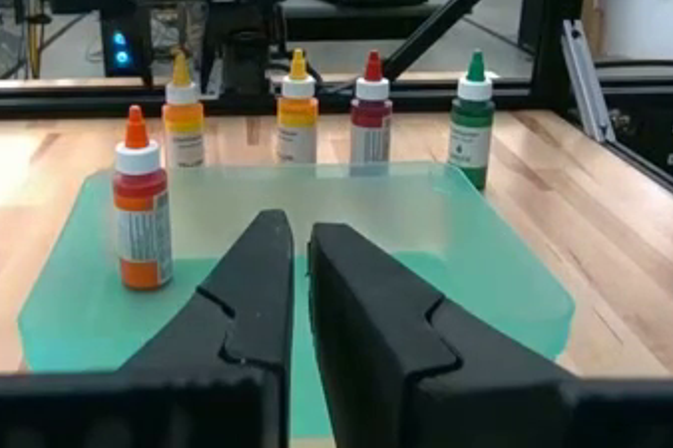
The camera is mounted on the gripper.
(1) Is the orange-topped bottle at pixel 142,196 wider than what fits between fingers that open to 0.06 m? (yes/no)
Solution: no
(2) So in this shot, is the teal tray at pixel 411,204 right or left of the orange-topped bottle?
Solution: right
